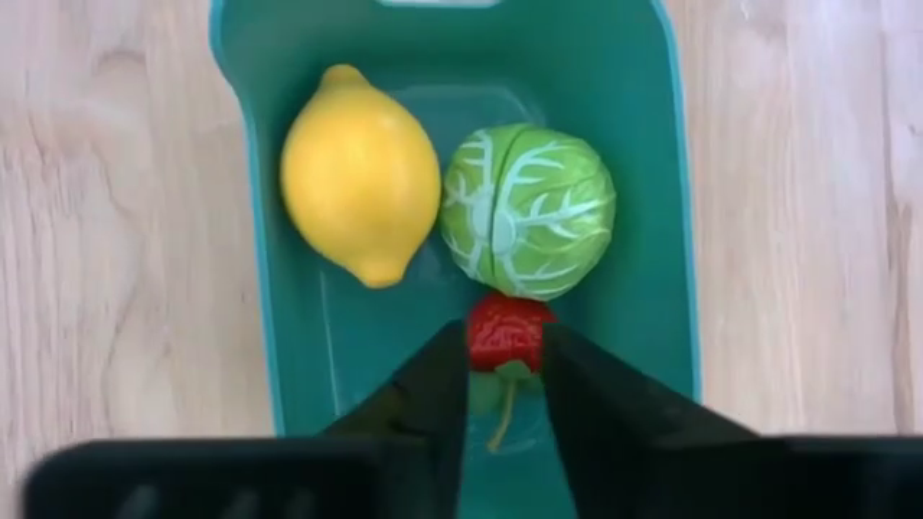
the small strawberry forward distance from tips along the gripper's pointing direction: 0.8 in
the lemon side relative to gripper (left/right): left
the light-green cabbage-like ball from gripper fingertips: 1.3 in
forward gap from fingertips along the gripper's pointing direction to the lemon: 0.4 in
